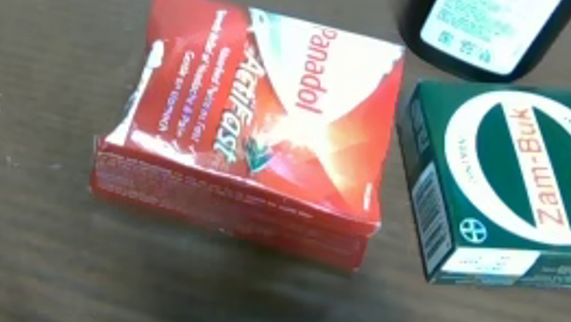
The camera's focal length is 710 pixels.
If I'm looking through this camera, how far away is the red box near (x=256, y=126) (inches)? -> Approx. 8.3in
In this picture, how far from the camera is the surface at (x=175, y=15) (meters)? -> Approx. 0.226m
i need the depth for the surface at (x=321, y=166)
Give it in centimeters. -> Approx. 21.0cm
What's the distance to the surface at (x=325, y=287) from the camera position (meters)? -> Approx. 0.221m
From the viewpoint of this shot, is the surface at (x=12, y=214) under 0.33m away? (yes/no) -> Yes
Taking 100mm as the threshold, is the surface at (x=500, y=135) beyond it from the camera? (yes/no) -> Yes
